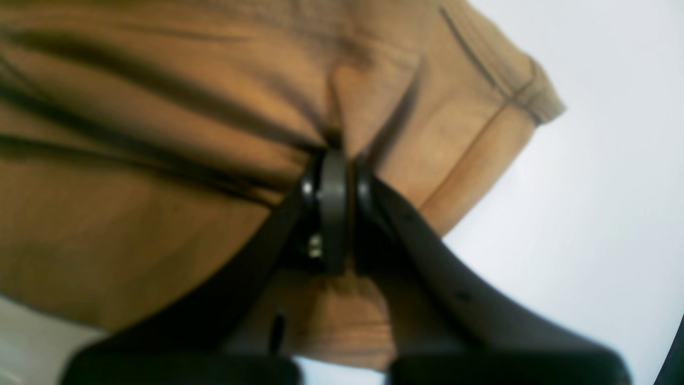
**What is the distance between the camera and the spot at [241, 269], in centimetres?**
6.2 centimetres

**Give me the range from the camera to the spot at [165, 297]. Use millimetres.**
99 millimetres

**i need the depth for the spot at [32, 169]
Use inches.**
3.6 inches

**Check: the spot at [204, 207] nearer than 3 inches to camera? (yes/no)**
no

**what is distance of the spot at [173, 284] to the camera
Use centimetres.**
9.9 centimetres

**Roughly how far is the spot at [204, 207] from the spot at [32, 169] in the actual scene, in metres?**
0.053 metres

